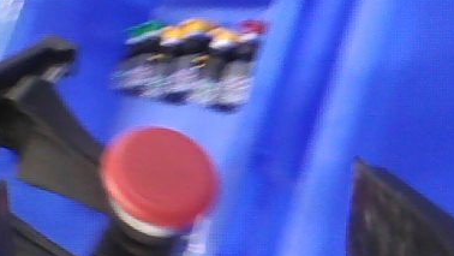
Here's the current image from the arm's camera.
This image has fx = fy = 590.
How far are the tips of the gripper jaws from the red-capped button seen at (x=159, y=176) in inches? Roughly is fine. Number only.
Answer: 3
